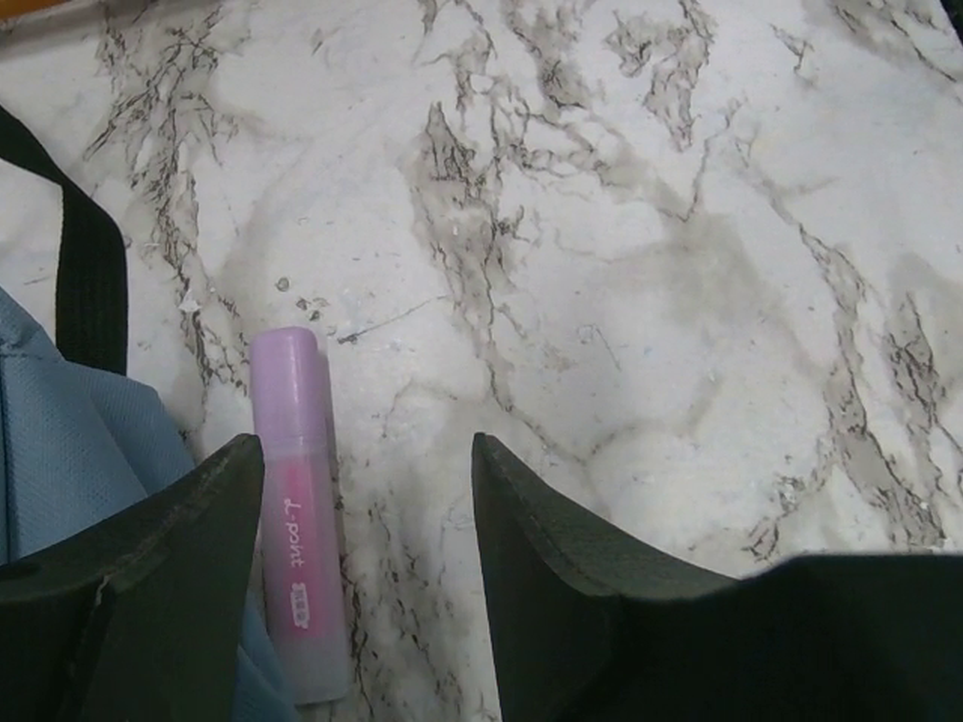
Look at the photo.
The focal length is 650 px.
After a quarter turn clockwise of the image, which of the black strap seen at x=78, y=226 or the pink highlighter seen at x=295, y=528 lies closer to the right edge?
The black strap.
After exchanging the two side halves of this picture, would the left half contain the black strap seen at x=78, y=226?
No.
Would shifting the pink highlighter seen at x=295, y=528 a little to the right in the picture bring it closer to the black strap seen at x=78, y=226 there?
No.
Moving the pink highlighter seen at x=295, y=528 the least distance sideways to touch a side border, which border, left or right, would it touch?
Left.
